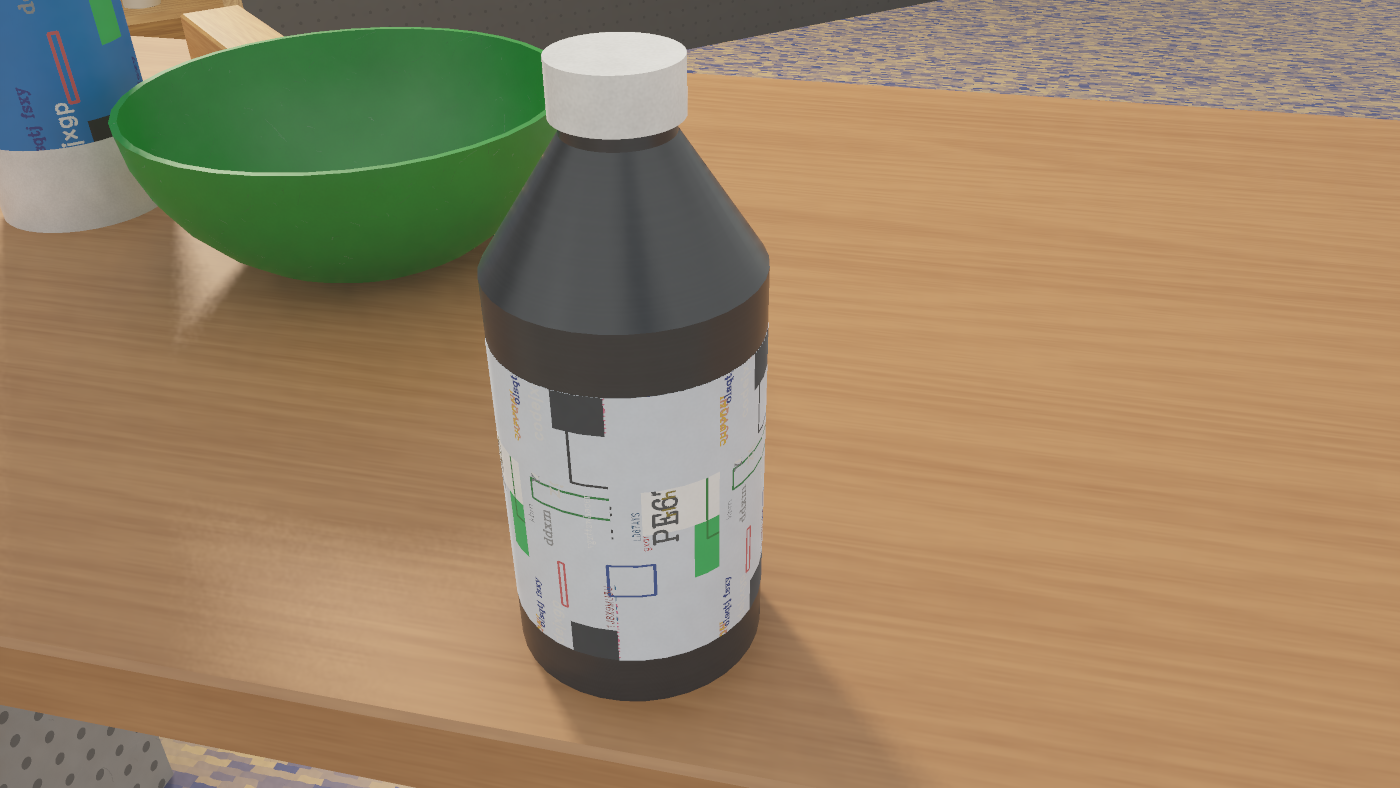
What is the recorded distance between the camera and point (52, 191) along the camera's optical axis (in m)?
0.522

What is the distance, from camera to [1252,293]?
0.475m

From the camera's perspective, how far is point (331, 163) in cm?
55.9

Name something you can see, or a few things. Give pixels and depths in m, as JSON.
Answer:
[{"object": "bottle", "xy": [629, 383], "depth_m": 0.242}]

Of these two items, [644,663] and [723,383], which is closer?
[723,383]

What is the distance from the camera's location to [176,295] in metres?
0.481

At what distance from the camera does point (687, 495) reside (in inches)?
10.32

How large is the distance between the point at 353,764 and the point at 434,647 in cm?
3.7

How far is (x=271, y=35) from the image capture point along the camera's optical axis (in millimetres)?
629

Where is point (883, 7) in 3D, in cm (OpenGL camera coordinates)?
(64.0, 134.7, -399.7)

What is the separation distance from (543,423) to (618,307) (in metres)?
0.035

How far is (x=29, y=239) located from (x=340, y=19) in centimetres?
274.8

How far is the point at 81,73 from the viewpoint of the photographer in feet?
1.654

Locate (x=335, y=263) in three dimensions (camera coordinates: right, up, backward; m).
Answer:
(-0.141, 0.050, -0.444)

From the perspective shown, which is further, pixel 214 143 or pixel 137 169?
pixel 214 143

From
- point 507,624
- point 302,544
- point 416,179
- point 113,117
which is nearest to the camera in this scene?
point 507,624

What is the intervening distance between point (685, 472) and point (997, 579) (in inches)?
4.80

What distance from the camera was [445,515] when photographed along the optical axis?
14.13 inches
